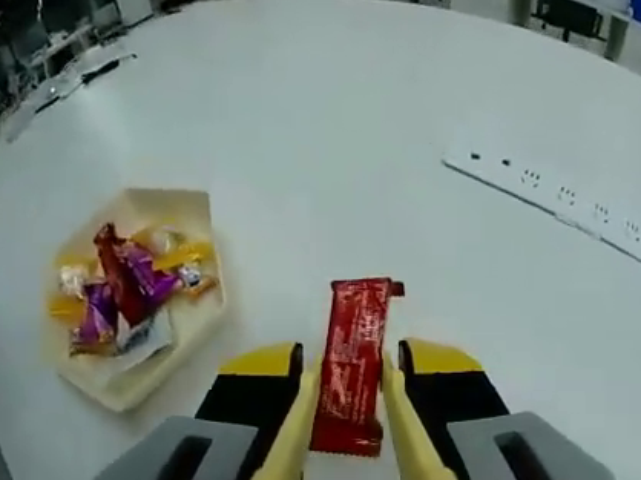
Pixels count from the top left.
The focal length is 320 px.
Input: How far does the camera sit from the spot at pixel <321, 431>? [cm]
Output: 12.0 cm.
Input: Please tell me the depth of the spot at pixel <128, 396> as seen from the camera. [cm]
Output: About 17.5 cm.
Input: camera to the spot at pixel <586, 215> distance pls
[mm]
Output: Depth: 231 mm.
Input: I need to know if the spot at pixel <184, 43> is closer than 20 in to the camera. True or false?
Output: False
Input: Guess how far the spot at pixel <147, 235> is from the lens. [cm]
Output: I'd say 25.6 cm.
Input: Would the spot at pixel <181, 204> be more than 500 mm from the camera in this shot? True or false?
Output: False
